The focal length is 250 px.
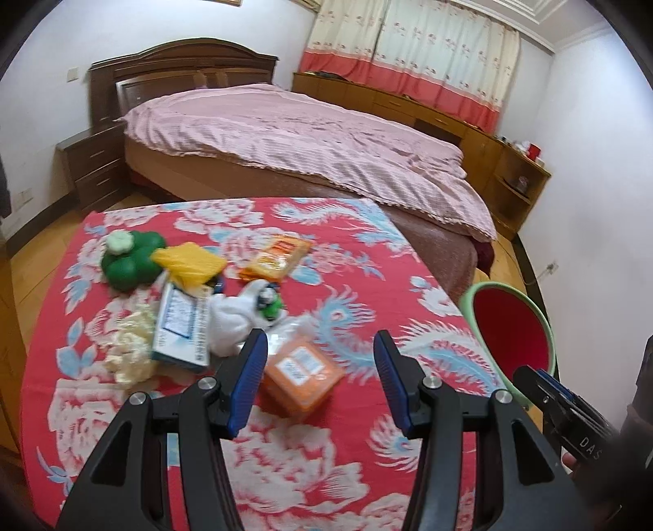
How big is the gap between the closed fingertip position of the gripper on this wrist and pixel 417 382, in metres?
0.062

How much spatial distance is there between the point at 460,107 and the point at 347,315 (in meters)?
3.288

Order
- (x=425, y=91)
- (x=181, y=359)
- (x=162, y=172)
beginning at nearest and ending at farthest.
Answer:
(x=181, y=359)
(x=162, y=172)
(x=425, y=91)

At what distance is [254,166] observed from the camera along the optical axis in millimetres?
781

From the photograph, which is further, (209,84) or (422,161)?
(209,84)

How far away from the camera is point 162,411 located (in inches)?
2.45

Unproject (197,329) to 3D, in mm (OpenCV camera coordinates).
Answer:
(-109, 52, 195)

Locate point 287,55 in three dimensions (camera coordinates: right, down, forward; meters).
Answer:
(-0.447, -2.647, 2.232)

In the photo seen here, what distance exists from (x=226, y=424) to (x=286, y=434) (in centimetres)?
13.6

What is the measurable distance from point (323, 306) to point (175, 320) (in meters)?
0.154

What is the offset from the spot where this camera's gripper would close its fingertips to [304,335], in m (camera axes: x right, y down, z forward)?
(-0.017, 0.022, 0.084)

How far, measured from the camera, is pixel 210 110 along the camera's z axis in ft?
3.735

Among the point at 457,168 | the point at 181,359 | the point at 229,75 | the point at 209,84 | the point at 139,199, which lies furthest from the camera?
the point at 229,75

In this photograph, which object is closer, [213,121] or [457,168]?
[213,121]

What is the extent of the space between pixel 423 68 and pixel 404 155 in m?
2.412

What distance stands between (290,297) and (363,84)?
127.90 inches

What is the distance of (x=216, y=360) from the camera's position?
0.201 meters

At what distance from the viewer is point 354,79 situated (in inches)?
96.58

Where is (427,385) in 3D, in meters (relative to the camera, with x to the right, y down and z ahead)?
(0.035, 0.039, 0.073)

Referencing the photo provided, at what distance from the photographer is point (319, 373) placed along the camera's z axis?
16.4cm

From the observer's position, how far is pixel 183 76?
4.206ft

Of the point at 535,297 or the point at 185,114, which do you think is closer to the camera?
the point at 185,114

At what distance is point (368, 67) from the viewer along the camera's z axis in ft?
7.711

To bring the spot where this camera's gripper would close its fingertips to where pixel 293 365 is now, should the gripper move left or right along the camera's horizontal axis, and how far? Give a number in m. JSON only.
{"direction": "left", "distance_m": 0.021}

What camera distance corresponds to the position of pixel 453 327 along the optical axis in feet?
0.930

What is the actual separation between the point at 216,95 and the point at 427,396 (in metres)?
1.995

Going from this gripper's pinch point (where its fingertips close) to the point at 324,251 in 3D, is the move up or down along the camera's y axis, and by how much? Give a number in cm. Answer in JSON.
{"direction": "up", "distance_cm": 6.0}
